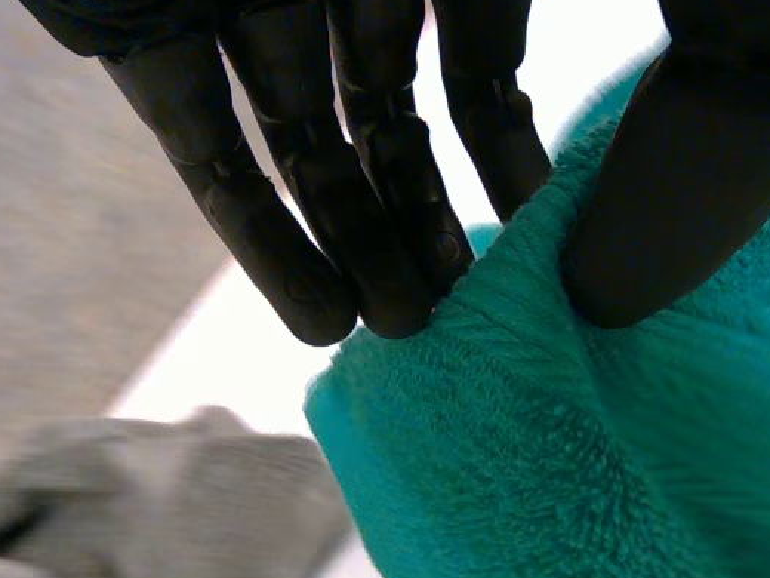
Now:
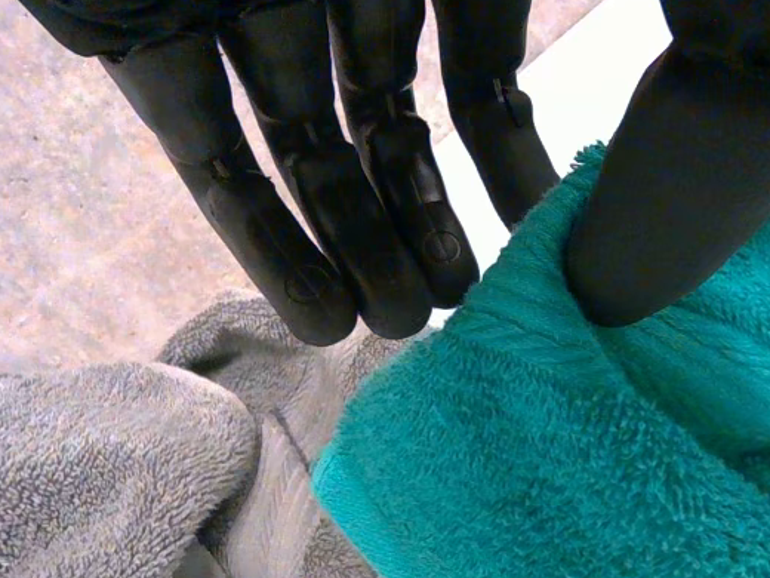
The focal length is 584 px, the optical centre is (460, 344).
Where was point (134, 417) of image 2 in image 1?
out of view
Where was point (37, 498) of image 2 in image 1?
out of view
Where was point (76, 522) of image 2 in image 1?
out of view
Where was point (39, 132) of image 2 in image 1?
out of view
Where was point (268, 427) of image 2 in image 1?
out of view
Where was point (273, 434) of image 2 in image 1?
out of view
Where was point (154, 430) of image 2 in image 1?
out of view
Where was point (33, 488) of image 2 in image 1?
out of view
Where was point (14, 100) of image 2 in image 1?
out of view
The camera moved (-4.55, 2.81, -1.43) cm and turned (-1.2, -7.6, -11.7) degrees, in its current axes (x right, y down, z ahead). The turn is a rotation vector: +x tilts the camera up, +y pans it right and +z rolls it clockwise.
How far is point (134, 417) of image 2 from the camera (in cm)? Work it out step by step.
Same point in image 1: out of view, so can't triangulate
Depth by eye: about 22.9 cm
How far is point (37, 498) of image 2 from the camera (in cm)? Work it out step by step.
Same point in image 1: out of view, so can't triangulate
Depth by eye: about 20.1 cm
